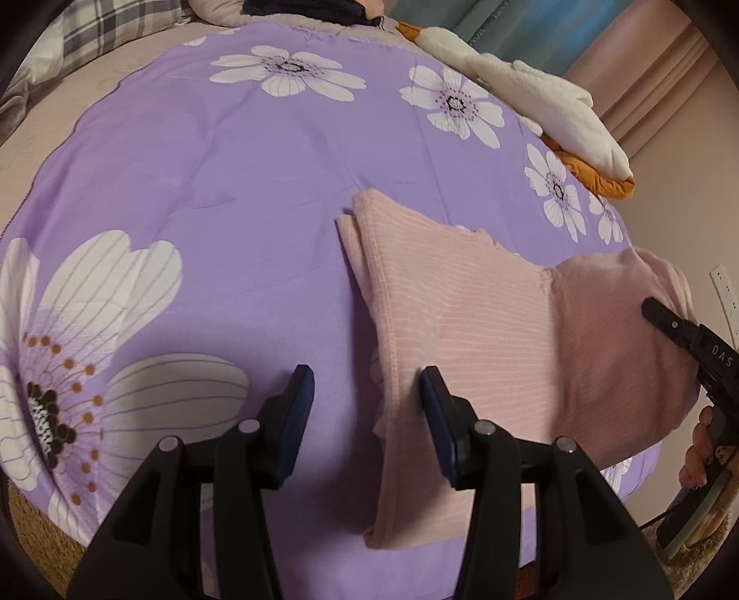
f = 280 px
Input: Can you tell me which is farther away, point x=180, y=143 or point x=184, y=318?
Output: Point x=180, y=143
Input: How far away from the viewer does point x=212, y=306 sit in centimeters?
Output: 13 centimetres
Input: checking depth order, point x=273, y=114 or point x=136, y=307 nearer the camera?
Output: Point x=136, y=307
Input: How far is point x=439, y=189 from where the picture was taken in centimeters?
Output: 29 centimetres
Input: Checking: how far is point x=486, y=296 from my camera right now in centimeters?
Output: 20 centimetres
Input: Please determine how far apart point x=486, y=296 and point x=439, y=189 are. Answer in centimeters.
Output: 15 centimetres
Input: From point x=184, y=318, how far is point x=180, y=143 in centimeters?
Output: 16 centimetres
